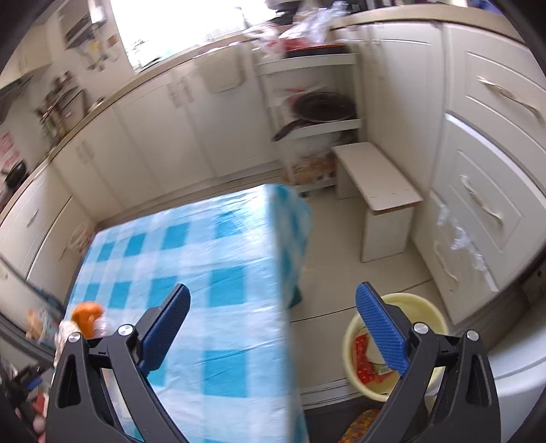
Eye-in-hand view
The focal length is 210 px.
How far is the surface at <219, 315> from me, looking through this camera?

22.9cm

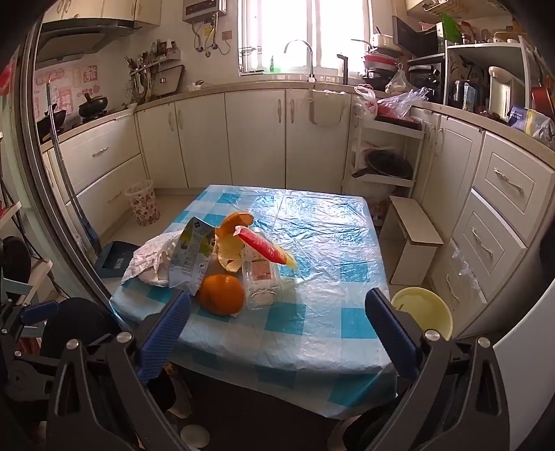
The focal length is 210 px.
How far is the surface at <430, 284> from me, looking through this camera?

77.8cm

